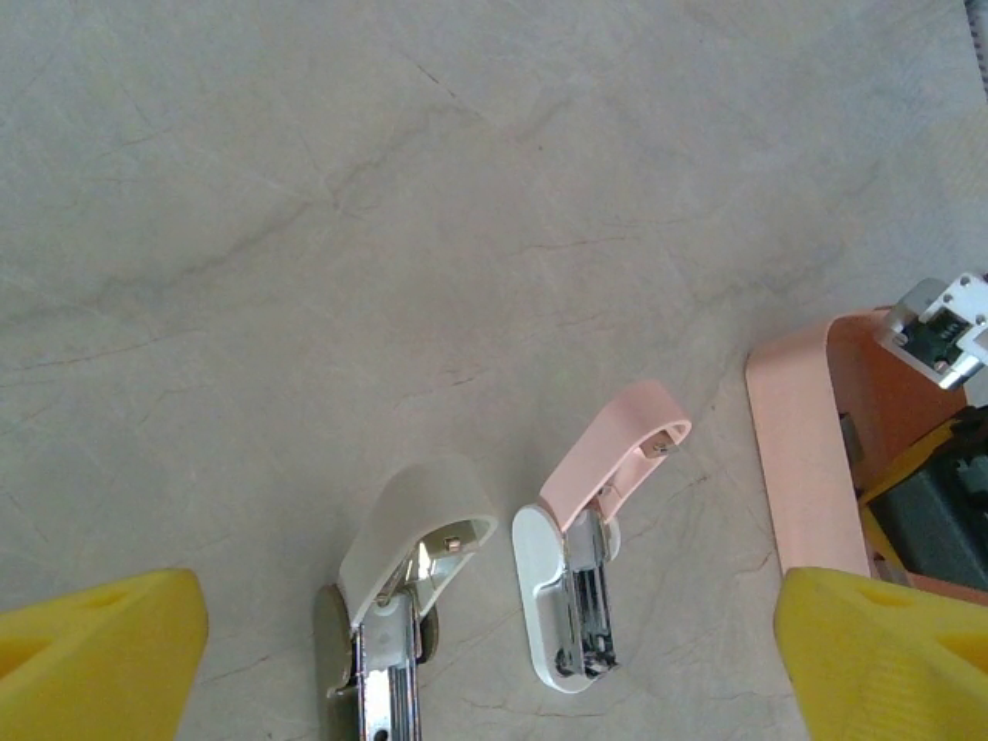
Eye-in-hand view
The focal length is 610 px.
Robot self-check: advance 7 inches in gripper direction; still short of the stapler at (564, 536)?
no
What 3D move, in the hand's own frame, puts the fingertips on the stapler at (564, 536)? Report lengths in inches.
Shift 1.0 inches to the right, 2.3 inches down and 3.2 inches forward.
